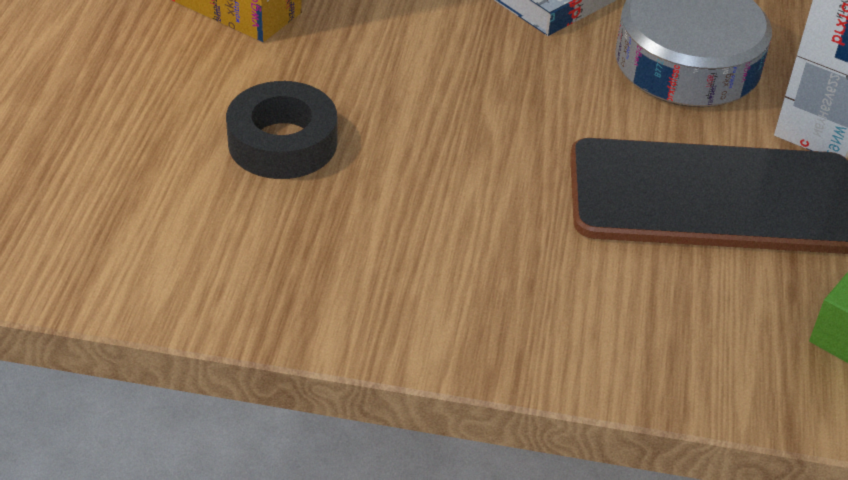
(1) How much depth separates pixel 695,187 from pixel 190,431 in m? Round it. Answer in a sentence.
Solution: Measured from the camera, pixel 190,431 sits behind pixel 695,187 by 0.96 metres.
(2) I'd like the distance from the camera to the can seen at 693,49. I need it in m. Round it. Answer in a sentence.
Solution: The distance between the lens and the can seen at 693,49 is 0.76 metres.
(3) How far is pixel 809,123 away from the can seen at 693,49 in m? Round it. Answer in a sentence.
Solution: The 3D distance between pixel 809,123 and the can seen at 693,49 comes to 0.07 metres.
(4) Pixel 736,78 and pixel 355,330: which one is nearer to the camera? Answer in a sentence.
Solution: From the camera's viewpoint, the closer of pixel 736,78 and pixel 355,330 is pixel 355,330.
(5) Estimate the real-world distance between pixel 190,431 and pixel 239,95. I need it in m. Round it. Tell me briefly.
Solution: Straight-line distance, pixel 190,431 to pixel 239,95: 1.01 metres.
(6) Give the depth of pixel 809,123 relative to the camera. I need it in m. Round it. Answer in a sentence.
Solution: Pixel 809,123 has a depth from the camera of 0.74 metres.
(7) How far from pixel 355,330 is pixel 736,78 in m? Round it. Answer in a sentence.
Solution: A string stretched from pixel 736,78 to pixel 355,330 would measure 0.27 metres.
